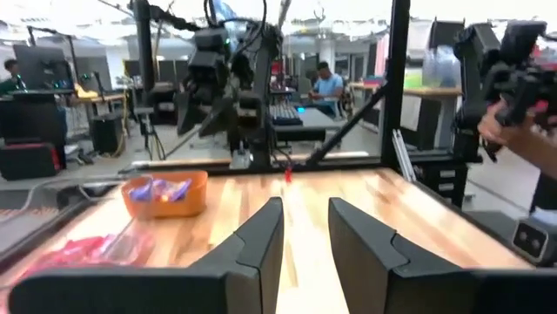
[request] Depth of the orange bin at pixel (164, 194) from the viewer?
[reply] Around 52.7 cm.
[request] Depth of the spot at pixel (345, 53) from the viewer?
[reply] Around 436.0 cm.
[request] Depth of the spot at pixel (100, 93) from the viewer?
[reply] Around 437.8 cm.
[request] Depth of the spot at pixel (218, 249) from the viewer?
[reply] Around 6.6 cm.
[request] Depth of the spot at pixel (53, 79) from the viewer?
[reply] Around 377.1 cm.
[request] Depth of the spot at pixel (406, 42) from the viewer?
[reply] Around 69.1 cm.
